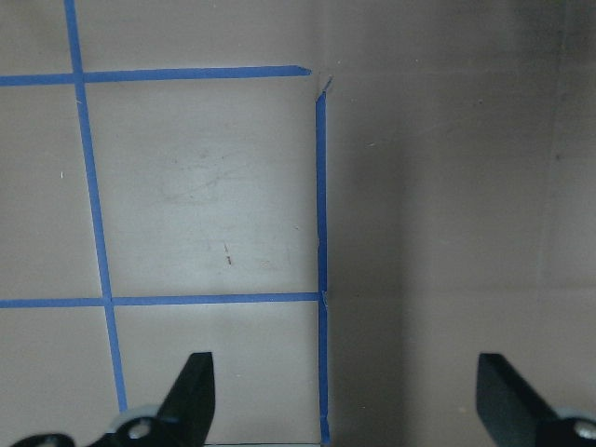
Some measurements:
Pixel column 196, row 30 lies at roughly 41.6 centimeters from the camera.
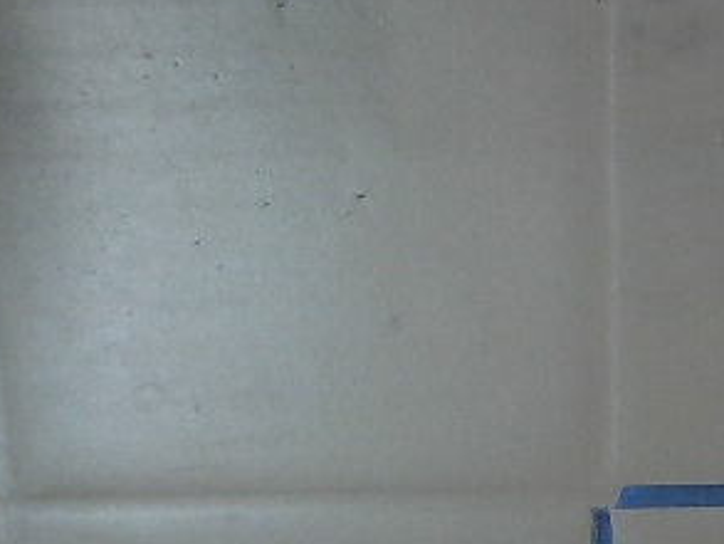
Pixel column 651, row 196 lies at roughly 42.9 centimeters from the camera.
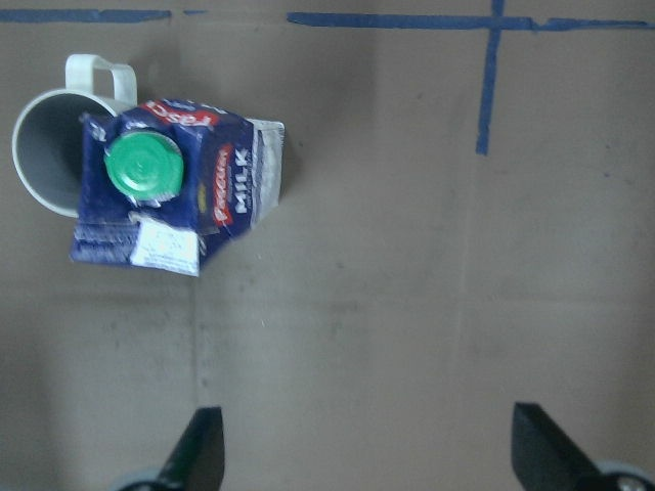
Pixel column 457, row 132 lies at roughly 39.6 centimeters from the camera.
